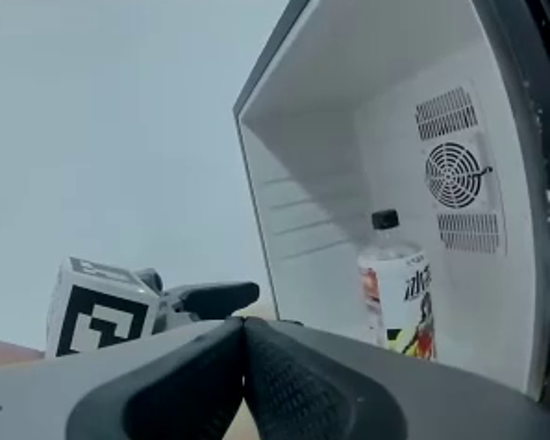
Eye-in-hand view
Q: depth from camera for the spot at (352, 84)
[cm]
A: 32.4 cm.
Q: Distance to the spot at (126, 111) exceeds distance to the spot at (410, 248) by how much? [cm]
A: 48.2 cm.
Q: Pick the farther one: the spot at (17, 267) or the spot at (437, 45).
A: The spot at (17, 267).
